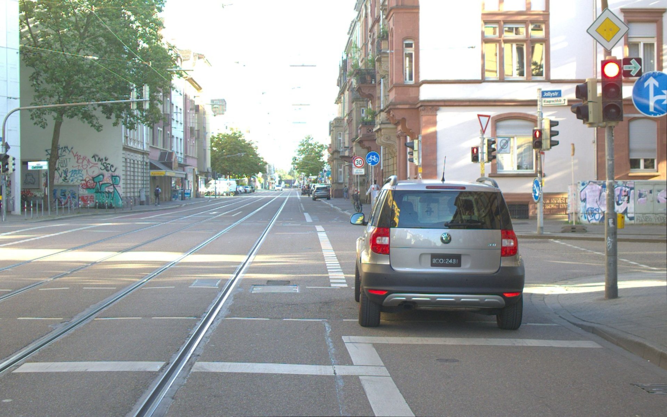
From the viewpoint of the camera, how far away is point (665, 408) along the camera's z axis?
29.1ft

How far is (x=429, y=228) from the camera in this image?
40.5 feet

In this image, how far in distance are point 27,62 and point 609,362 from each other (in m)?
61.5

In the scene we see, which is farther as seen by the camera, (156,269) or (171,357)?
(156,269)

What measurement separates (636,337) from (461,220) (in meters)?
2.14

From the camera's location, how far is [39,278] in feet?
67.7

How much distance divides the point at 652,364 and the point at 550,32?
4443 centimetres

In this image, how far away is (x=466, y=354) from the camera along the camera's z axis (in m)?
11.3

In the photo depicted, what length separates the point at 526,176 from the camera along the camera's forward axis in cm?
4849

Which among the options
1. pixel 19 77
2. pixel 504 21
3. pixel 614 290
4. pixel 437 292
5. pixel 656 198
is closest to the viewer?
pixel 437 292

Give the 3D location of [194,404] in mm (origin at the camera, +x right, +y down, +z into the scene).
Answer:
(-984, 1427, 8541)

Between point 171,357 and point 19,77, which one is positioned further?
point 19,77

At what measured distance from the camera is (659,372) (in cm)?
1052

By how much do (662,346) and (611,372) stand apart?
990mm

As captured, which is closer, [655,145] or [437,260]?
[437,260]

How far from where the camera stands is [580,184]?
44717 millimetres

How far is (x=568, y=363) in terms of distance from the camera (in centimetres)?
1094

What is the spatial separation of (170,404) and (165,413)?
349mm

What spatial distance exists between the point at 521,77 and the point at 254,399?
135ft

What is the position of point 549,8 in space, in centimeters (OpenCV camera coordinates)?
(888, -790, 4849)

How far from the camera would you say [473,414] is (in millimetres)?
8411

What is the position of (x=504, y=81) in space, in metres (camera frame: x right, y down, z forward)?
(7.05, -4.95, 48.42)

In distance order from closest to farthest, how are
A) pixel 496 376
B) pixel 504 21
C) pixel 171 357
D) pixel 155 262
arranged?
pixel 496 376, pixel 171 357, pixel 155 262, pixel 504 21
